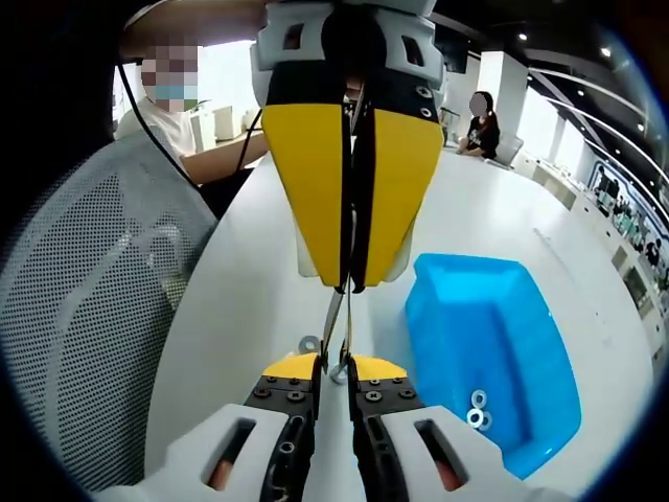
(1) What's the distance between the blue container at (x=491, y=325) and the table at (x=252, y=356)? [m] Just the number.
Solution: 0.206
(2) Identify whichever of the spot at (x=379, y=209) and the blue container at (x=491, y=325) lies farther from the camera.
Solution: blue container at (x=491, y=325)
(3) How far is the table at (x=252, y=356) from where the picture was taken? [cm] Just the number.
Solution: 13.9
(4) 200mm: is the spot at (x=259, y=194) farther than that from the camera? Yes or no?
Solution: Yes.
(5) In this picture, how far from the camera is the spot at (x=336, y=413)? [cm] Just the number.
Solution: 11.4
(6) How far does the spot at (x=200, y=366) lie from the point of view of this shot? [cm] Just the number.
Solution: 12.5
